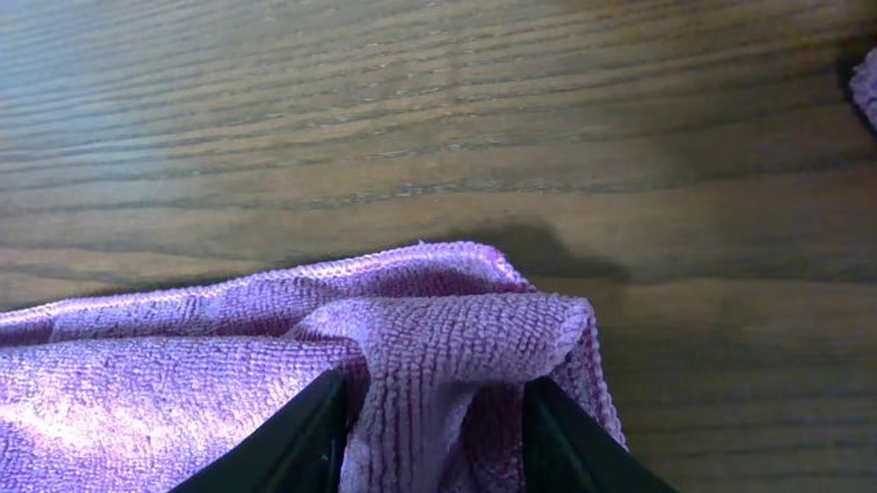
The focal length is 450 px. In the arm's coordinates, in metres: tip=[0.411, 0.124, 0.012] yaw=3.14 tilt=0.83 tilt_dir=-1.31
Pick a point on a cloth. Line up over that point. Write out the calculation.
Cloth: pixel (147, 375)
Spot straight below the gripper: (433, 407)
Offset right in the image ≈ -0.077 m
Offset up in the image ≈ 0.008 m
Image right, in the arm's axes = (cos(yaw), sin(yaw)) = (cos(3.14), sin(3.14)) = (-1.000, 0.002)
Image up, in the arm's axes = (-sin(yaw), cos(yaw)) = (-0.002, -1.000)
Move = offset right * image right + offset up * image up = -0.077 * (-1.000, 0.002) + 0.008 * (-0.002, -1.000) = (0.077, -0.008) m
Goal = tip + move = (0.411, 0.124) + (0.077, -0.008) = (0.488, 0.116) m
Distance to move = sqrt(0.077^2 + (-0.008)^2) = 0.077 m
Lined up already (within 0.02 m)? 0.077 >= 0.02, so no
